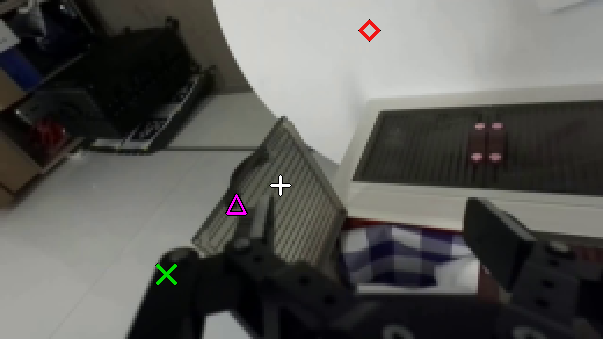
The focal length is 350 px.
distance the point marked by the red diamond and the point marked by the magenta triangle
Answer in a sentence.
The vector from the point marked by the red diamond to the point marked by the magenta triangle has a length of 44.4 centimeters.
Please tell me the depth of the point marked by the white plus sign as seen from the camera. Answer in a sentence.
From where the picture was taken, the point marked by the white plus sign is about 44.8 centimeters away.
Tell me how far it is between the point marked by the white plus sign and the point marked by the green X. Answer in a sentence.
From the point marked by the white plus sign to the point marked by the green X it is 34.9 centimeters.
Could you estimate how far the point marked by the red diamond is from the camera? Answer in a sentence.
By my estimate, the point marked by the red diamond is 64.7 centimeters from the camera.
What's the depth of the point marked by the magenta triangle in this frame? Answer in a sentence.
The z-distance from the camera to the point marked by the magenta triangle is 38.5 centimeters.
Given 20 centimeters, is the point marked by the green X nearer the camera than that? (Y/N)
Y.
